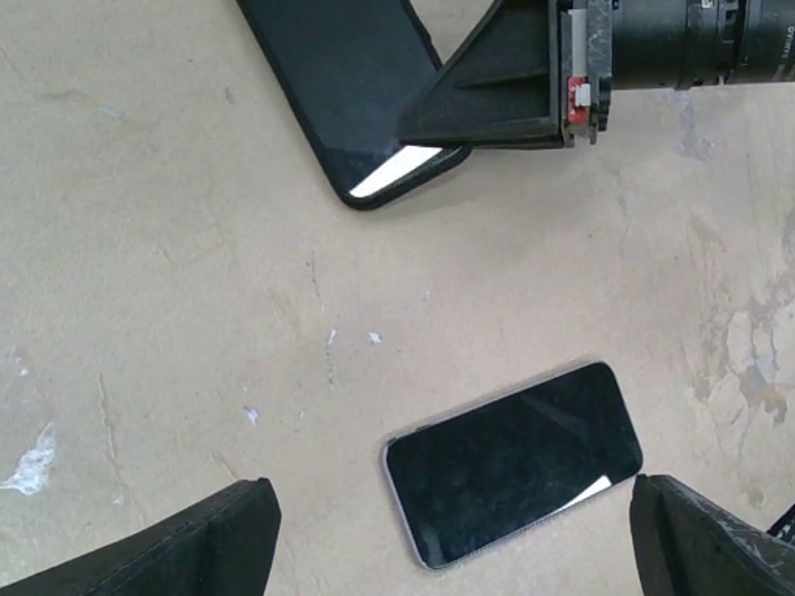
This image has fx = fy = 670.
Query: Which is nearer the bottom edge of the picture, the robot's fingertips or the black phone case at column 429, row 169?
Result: the robot's fingertips
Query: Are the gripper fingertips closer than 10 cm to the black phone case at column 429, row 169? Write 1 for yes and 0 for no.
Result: 0
